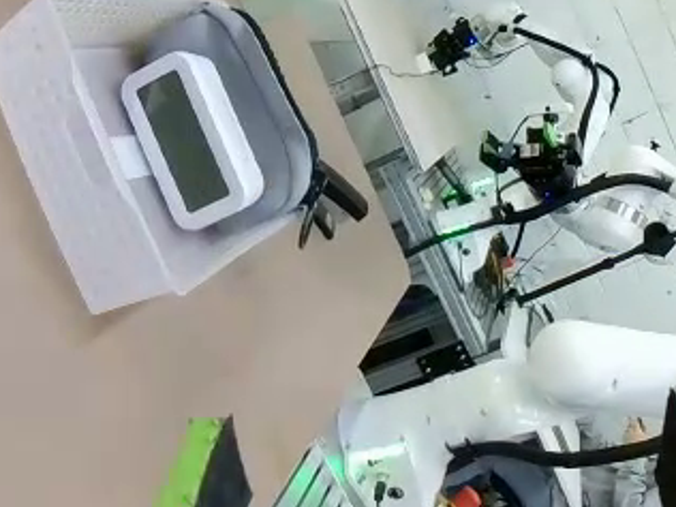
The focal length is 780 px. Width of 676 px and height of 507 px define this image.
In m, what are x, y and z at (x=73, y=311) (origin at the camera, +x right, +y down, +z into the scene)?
(-0.169, 0.039, 0.479)

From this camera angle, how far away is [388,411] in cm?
105.6

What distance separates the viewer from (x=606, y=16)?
3.190 metres

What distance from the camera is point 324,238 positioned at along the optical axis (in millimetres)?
915

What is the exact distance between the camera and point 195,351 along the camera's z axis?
23.17 inches

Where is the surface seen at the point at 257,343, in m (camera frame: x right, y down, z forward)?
(-0.071, 0.080, 0.680)

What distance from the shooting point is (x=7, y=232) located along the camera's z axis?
44.6 centimetres

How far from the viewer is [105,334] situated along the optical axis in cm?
50.0

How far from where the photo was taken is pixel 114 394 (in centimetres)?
48.5

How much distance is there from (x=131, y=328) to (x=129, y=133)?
6.75 inches

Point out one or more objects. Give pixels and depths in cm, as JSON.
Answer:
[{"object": "basket", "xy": [60, 146], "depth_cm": 46.4}]

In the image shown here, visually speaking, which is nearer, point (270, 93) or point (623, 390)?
point (270, 93)

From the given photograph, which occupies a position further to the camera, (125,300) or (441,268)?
(441,268)

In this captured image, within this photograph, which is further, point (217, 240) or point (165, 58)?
point (217, 240)

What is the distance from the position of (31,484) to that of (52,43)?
0.258 metres

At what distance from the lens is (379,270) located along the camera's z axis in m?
1.058

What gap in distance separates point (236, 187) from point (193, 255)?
0.070m

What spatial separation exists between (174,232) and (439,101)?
2.077m
